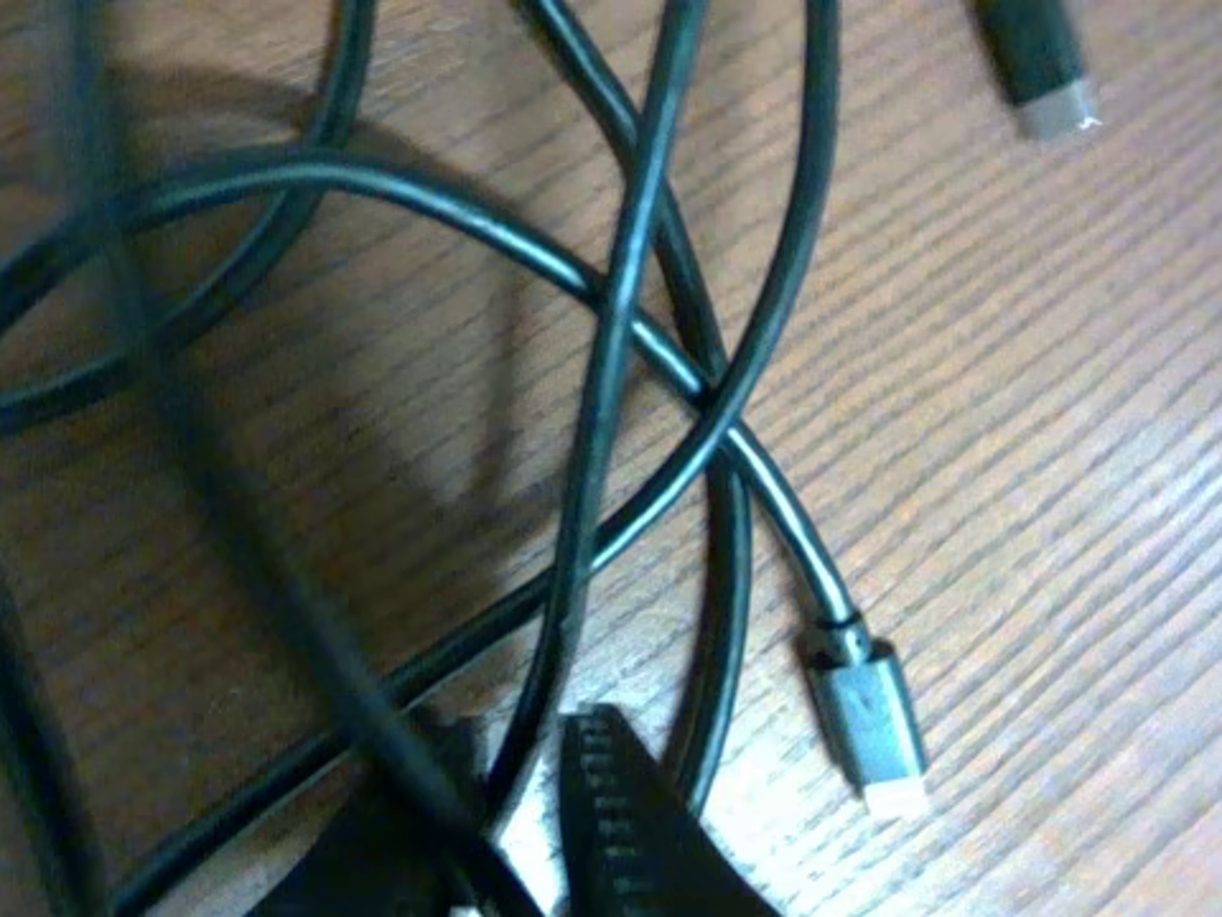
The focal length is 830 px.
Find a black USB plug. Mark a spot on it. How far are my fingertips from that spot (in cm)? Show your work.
Where the fingertips would meet: pixel (509, 752), depth ~ 9.5 cm
Black USB plug: pixel (854, 671), depth ~ 11.8 cm
Ahead = object depth - fingertip depth = 11.8 - 9.5 = 2.3 cm
Right of the fingertips ~ 4.9 cm
Down from the fingertips ~ -0.4 cm
Distance = sqrt(ahead**2 + right**2 + down**2) = sqrt(2.3**2 + 4.9**2 + (-0.4)**2) = 5.4 cm
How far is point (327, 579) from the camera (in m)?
0.105
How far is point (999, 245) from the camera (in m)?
0.133
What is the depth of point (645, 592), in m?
0.117
